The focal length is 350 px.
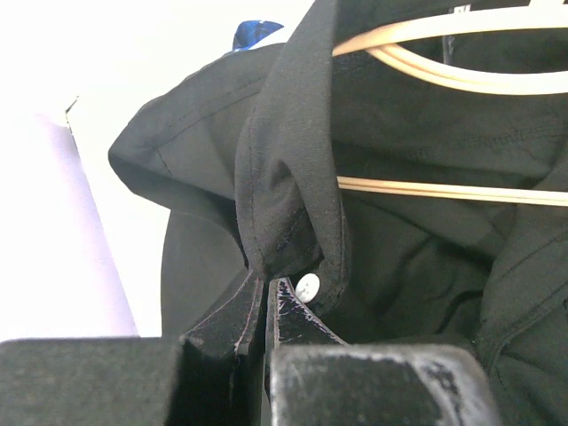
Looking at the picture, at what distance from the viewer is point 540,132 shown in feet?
0.681

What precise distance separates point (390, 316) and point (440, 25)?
175mm

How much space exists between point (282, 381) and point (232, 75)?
0.185 m

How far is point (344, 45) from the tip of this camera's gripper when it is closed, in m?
0.111

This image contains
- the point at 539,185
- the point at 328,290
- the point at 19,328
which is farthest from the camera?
the point at 19,328

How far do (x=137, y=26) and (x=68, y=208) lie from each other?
278 mm

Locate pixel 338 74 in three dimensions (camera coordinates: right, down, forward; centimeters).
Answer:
(3.0, -8.4, 20.4)

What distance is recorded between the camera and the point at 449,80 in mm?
168

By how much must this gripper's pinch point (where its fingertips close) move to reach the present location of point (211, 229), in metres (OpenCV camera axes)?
(-0.051, -0.015, 0.117)

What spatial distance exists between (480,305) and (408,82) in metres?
0.148

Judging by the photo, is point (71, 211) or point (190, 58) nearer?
point (190, 58)

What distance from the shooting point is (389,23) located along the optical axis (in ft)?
0.509

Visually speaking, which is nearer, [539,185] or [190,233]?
[539,185]

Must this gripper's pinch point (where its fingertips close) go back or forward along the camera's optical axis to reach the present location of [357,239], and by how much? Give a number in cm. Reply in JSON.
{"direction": "forward", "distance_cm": 8.9}

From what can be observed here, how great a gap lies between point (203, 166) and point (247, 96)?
5.0cm

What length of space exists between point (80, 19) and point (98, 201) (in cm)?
24.2

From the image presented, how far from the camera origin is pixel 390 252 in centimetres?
23.6

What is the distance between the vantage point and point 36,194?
0.463 metres

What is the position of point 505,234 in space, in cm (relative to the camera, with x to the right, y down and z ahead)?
(14.1, 1.2, 22.1)

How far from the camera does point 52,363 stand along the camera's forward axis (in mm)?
32

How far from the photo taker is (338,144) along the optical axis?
0.768ft

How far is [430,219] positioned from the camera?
230mm

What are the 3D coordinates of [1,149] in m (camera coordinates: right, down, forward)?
(-0.386, -0.089, 0.458)

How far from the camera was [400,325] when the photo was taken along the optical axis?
23.3cm

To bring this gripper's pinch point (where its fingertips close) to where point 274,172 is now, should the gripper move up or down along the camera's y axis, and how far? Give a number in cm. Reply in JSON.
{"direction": "up", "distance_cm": 4.1}

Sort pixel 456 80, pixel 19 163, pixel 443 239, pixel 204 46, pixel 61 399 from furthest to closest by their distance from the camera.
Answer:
pixel 19 163 > pixel 204 46 > pixel 443 239 > pixel 456 80 > pixel 61 399

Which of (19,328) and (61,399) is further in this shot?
(19,328)
